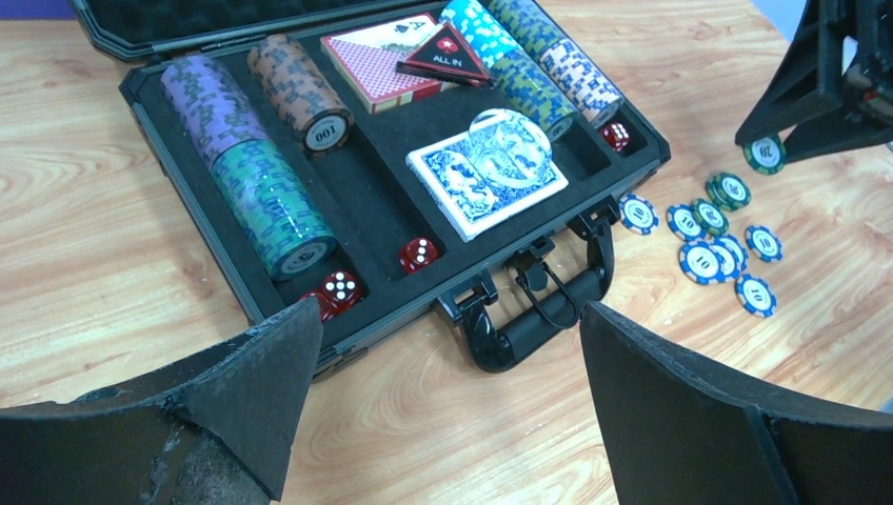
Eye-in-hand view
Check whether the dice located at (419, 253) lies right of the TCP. Nope.
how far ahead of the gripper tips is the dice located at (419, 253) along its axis About 87 millimeters.
